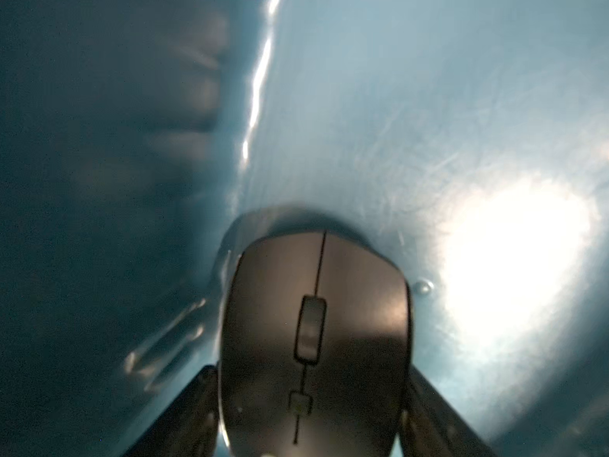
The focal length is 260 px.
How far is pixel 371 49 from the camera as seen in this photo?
0.066 metres

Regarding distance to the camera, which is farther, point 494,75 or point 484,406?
point 484,406

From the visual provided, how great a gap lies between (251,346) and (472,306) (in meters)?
0.070

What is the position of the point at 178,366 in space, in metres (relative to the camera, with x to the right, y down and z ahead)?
(-0.049, 0.050, 0.101)

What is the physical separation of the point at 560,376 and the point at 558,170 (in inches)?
2.49

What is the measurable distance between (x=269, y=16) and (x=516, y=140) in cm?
6.9

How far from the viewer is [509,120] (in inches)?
2.55

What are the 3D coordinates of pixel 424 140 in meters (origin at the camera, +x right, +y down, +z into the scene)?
(0.032, -0.022, 0.070)

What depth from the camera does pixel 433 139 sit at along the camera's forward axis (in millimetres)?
70

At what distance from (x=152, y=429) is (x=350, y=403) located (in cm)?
5.3

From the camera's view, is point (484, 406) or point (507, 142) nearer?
point (507, 142)

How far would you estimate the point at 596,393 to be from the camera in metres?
0.083

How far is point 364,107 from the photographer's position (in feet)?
0.232

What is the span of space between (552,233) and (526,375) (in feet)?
0.154

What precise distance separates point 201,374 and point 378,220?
0.074 meters

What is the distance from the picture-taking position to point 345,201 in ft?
0.261

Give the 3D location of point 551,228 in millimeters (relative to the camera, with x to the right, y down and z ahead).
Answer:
(66, 0, 70)

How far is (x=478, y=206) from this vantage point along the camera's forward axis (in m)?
0.072

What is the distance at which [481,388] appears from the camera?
0.092 m

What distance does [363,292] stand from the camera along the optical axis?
0.075m

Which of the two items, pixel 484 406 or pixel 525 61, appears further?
pixel 484 406
